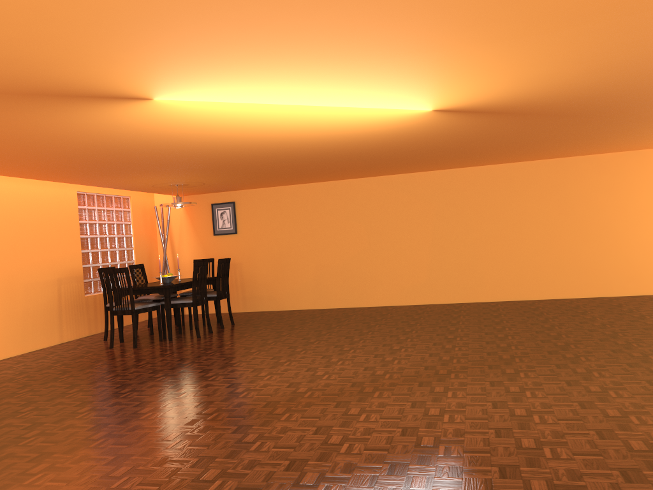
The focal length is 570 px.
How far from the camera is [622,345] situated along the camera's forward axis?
411 cm

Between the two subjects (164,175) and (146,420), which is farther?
(164,175)

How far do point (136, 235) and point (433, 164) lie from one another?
13.5 ft

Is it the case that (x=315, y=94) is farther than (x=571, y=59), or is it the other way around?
(x=315, y=94)

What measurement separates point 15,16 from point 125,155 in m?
2.78

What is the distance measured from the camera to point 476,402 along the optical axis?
300cm

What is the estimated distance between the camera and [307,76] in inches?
108

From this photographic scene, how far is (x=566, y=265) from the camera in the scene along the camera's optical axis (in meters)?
6.89

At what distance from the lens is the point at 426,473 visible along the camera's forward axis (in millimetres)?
2160

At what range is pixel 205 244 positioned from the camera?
8.11m

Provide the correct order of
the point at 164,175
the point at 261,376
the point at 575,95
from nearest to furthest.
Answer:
the point at 575,95 < the point at 261,376 < the point at 164,175

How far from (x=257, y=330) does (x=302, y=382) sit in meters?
2.53

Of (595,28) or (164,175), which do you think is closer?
(595,28)

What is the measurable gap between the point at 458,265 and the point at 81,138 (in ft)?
16.0

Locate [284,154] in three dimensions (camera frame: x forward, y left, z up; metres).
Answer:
(5.03, 0.38, 0.81)

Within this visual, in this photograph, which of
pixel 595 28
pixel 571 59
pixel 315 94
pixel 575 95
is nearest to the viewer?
pixel 595 28

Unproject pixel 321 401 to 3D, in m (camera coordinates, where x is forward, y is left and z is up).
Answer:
(3.24, 0.03, -0.90)

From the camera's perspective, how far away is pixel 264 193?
7856 mm

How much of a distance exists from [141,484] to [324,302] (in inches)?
216

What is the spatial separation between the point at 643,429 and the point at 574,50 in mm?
1728

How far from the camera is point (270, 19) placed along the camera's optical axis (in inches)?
79.2

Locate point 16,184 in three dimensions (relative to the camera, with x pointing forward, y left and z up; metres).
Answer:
(5.80, 3.18, 0.62)

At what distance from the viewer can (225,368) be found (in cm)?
432
